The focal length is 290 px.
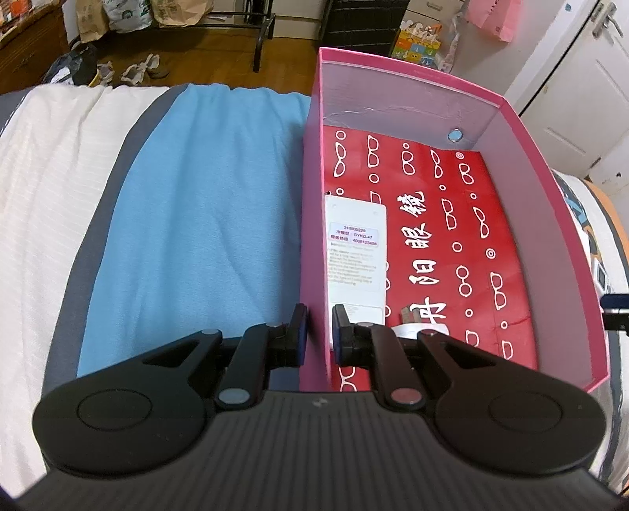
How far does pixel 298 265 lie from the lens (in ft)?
0.76

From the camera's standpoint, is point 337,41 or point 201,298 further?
point 337,41

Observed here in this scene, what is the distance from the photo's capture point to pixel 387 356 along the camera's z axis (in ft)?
0.25

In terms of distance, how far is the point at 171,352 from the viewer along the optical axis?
75 millimetres

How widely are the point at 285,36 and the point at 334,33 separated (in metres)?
0.32

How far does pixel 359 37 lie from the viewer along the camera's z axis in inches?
44.59

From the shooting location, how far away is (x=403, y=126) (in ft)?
0.94

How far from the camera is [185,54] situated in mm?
1050

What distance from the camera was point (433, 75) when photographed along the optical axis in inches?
8.93

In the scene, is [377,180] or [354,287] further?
[377,180]

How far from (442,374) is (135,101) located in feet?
1.34

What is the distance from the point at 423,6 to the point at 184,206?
1.69 m

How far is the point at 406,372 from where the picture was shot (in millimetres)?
68

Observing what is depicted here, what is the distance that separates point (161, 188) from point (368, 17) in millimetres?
1324

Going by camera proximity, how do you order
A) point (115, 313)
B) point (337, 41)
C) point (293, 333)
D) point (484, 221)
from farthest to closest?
point (337, 41)
point (484, 221)
point (115, 313)
point (293, 333)

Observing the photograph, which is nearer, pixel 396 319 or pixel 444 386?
pixel 444 386

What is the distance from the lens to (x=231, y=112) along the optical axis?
304mm

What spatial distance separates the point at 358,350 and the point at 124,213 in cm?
23.0

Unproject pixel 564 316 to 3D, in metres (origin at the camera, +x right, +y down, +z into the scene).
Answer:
(0.202, 0.059, 0.174)

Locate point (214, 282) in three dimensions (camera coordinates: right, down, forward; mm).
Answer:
(-78, 28, 210)

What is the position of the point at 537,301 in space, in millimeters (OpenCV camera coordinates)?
(198, 51, 210)

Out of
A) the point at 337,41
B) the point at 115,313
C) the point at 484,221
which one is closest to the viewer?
the point at 115,313

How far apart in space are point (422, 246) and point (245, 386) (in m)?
0.20
